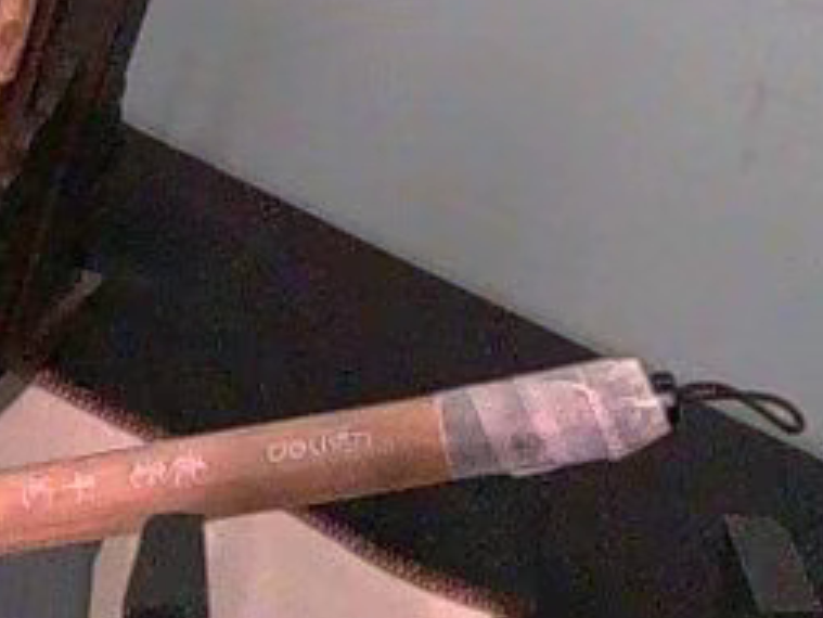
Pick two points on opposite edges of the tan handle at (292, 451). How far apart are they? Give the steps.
Physical span ~ 1.3 cm
Edge pixels: (287, 420), (303, 506)
Apparent span = sqrt((303 - 287)**2 + (506 - 420)**2) = 87 px
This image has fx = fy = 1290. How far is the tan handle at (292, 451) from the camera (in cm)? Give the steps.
Depth = focal length * physical span / apparent span = 1290 * 1.3 / 87 = 19.3 cm
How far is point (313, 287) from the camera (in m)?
0.438
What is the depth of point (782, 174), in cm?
43.6
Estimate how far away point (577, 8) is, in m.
0.435
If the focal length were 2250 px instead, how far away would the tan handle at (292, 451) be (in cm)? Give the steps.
Depth = focal length * physical span / apparent span = 2250 * 1.3 / 87 = 33.6 cm
